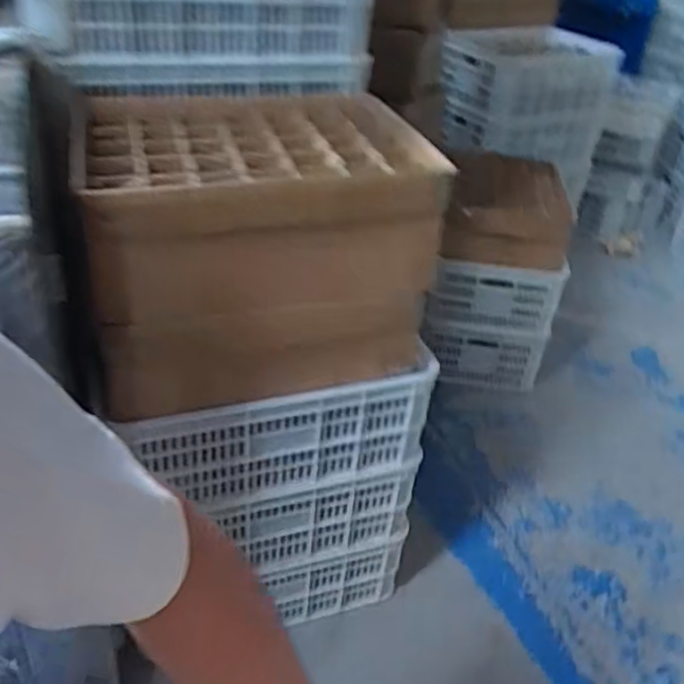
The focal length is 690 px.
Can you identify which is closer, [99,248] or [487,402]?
[99,248]

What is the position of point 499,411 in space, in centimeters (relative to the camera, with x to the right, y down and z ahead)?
(52.6, 23.1, 232.0)

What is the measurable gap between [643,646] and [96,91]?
1717 millimetres

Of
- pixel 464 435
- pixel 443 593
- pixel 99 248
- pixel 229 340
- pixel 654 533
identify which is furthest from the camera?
pixel 464 435

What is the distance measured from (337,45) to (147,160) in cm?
50.2

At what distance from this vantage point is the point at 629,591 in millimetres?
1750

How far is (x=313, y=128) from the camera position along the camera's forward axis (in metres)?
1.230

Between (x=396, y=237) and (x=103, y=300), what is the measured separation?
0.458m

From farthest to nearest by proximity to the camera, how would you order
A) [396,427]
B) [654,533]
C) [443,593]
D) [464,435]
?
1. [464,435]
2. [654,533]
3. [443,593]
4. [396,427]

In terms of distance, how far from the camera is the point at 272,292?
106.5 cm

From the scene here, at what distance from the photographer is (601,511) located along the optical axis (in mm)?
2027

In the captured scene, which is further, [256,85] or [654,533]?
[654,533]

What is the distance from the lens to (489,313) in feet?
7.471

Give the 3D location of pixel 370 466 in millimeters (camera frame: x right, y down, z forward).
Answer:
(56, 248, 1386)

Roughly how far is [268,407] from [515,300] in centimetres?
124.9

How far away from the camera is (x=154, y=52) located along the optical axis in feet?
4.234

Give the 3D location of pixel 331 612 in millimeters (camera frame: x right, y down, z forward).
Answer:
(-24, 639, 1638)

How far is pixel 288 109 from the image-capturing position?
1.269 metres

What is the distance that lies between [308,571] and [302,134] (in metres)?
0.922

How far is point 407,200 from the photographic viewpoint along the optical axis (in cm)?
106.0

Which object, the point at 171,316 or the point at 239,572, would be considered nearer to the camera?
the point at 239,572

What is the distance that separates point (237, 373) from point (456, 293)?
1270mm

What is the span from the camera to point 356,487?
1414 mm
